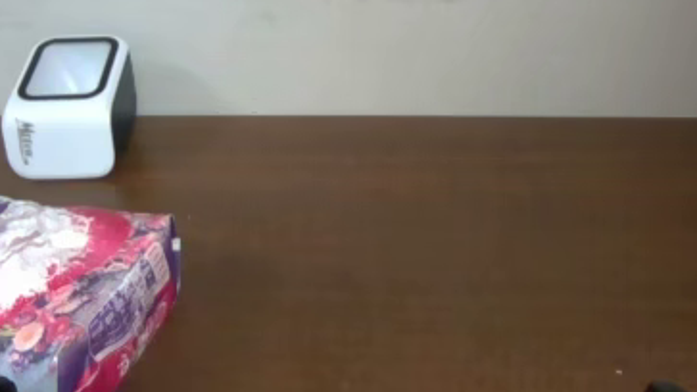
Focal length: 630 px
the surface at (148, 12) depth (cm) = 58.4
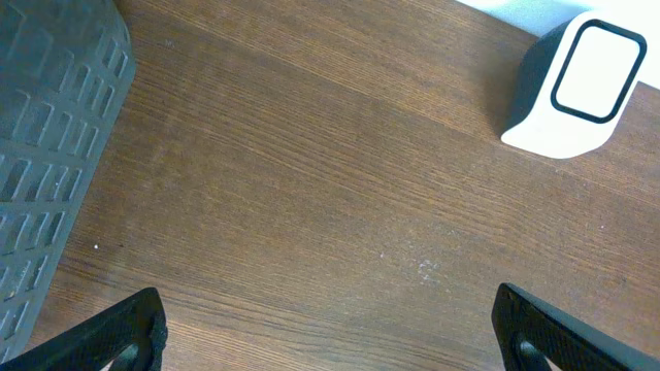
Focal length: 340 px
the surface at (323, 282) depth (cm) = 34.2
